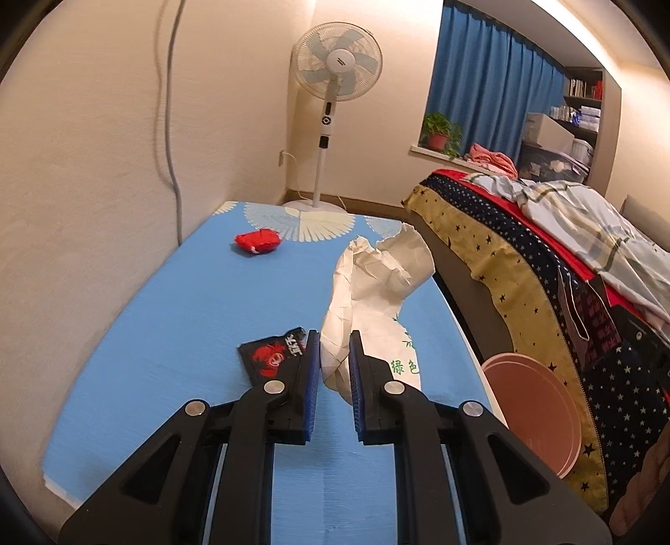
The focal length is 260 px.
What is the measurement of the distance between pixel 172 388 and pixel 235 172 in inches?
23.70

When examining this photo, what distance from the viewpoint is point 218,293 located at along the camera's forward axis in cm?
33.4

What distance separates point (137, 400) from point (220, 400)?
9.2cm

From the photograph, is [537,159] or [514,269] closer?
[514,269]

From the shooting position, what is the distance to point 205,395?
8.24 inches

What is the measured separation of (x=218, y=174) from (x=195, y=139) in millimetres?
154

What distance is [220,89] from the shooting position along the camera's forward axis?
15.69 inches

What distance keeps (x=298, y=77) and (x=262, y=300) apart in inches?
45.72

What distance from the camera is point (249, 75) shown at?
0.52 meters

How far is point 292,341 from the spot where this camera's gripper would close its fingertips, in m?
0.15

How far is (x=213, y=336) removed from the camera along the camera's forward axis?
27.4cm

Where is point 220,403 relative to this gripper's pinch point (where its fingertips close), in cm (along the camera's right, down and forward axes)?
(-11.0, 8.9, 7.7)

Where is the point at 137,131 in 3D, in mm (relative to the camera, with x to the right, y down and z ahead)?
(-253, -181, 219)

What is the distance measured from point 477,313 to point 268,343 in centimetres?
59.0

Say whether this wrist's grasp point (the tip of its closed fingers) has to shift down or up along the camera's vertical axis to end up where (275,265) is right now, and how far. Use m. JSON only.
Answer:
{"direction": "up", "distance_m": 0.049}

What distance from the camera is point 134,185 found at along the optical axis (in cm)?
24.6

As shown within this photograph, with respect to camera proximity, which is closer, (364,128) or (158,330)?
(158,330)

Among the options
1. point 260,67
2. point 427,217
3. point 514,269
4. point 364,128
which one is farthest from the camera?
point 364,128

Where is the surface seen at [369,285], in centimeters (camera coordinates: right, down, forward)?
(2.3, 0.7, 17.0)

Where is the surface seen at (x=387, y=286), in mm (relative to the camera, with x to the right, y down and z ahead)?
(35, 8, 172)

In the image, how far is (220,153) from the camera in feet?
1.67

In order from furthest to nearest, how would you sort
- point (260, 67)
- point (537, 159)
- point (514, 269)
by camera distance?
point (537, 159), point (260, 67), point (514, 269)

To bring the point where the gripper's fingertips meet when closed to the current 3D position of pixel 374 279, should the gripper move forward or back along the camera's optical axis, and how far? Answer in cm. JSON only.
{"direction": "forward", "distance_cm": 4.0}

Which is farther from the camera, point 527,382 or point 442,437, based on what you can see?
point 527,382

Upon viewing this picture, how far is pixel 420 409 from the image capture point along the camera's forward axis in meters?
0.06

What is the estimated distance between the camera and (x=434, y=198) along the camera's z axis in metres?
1.01

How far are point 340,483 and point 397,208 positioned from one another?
1.68 meters
